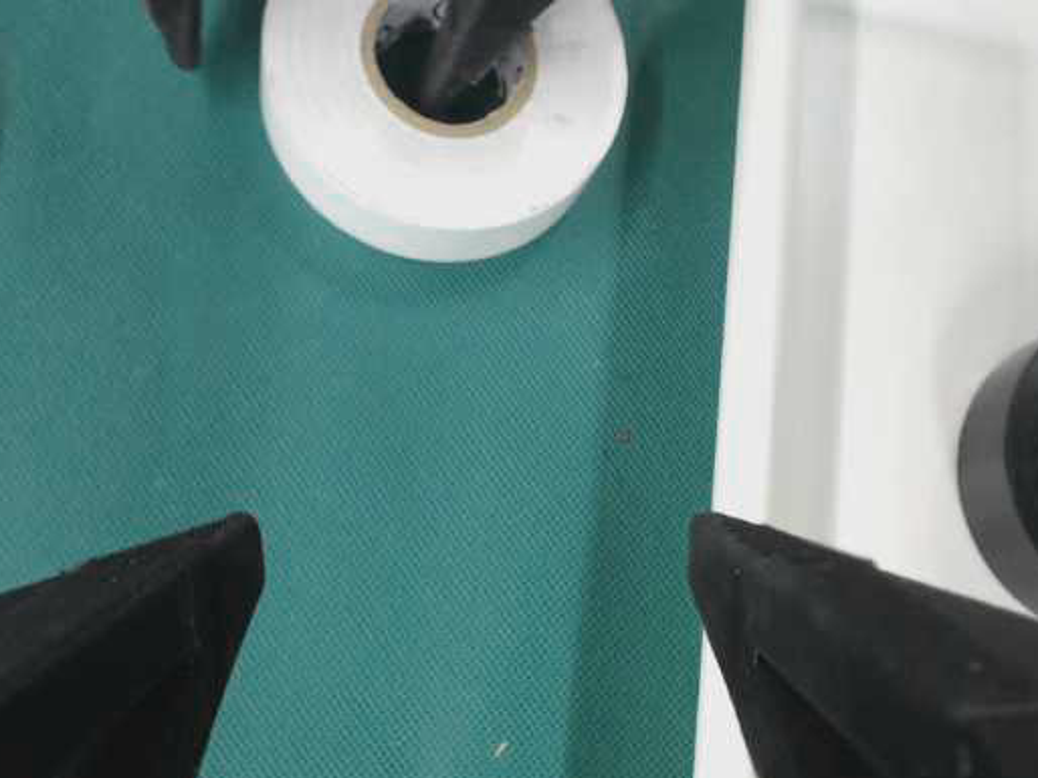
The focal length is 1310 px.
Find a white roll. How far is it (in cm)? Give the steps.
Position in the image: (419, 186)
Opposite edges: (267, 131), (616, 131)
Size in pixels = 616 - 267 = 349 px
True size ≈ 7.2 cm
Depth = focal length × true size / size in pixels = 1310 × 7.2 / 349 = 27.0 cm
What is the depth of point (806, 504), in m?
0.282
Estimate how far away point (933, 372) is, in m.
0.294
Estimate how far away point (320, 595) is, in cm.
26.2
